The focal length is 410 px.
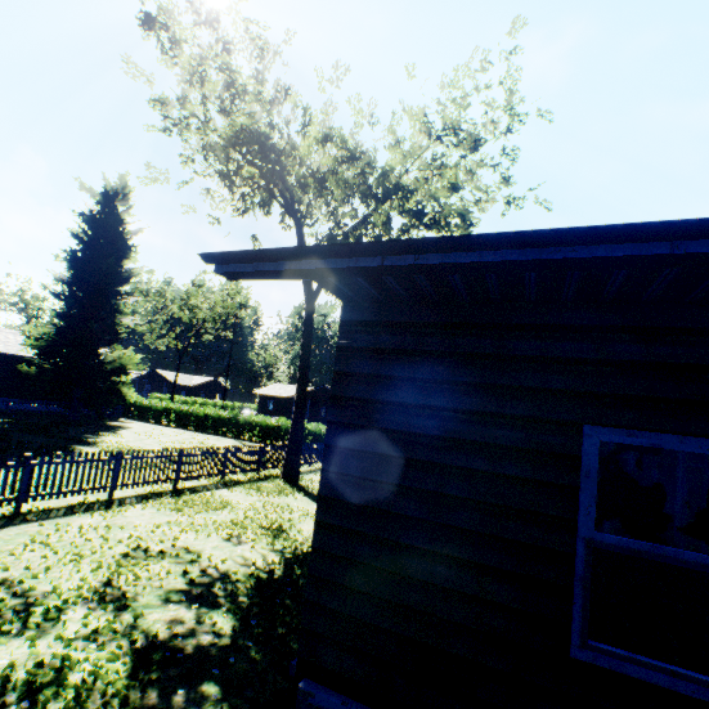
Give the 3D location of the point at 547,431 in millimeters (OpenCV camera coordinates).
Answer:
(1453, 586, 3193)

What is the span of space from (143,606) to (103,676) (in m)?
1.74

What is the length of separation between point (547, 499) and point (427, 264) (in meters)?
1.99

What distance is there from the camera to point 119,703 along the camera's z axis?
416 centimetres

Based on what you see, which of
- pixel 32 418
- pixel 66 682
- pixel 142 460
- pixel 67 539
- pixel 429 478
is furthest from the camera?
pixel 32 418

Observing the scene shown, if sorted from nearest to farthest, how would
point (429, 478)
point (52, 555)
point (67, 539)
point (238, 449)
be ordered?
point (429, 478), point (52, 555), point (67, 539), point (238, 449)

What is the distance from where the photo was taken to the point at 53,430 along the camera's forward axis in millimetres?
23763

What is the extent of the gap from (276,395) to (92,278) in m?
38.9

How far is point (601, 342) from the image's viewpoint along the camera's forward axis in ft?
10.4

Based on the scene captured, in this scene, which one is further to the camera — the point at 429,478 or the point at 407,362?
the point at 407,362

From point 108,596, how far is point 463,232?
17.3m

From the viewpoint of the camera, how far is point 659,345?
303 cm

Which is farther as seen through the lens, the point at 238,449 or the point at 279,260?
the point at 238,449

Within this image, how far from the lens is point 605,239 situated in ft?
6.96

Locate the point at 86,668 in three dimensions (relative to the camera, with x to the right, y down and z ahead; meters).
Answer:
(-3.21, 3.76, 4.69)

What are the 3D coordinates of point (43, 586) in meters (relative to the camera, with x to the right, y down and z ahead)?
(-5.08, 3.77, 6.35)

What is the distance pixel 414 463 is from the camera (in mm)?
3520

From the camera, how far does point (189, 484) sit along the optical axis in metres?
14.9

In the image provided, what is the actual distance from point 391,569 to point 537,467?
4.75 ft

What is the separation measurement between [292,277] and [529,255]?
62.1 inches

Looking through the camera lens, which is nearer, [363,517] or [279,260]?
[279,260]

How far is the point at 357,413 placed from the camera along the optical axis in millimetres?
3795

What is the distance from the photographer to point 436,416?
3.52 m
